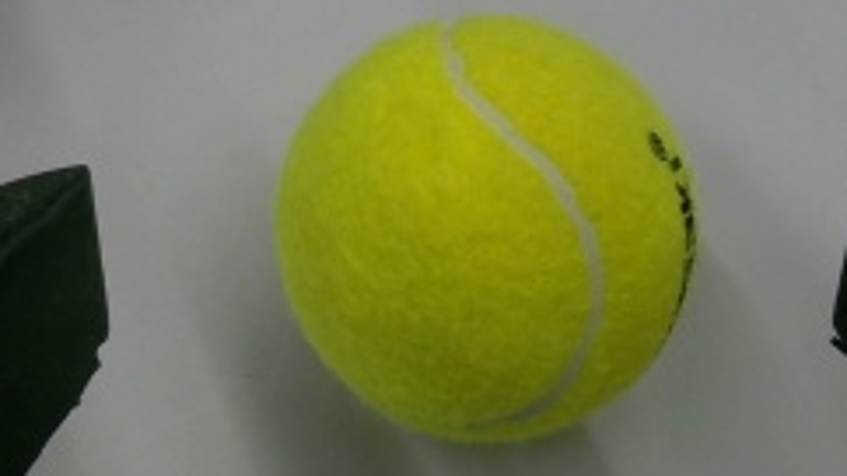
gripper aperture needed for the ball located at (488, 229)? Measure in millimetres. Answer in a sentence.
A grasp on the ball located at (488, 229) requires a jaw opening of about 59 mm.
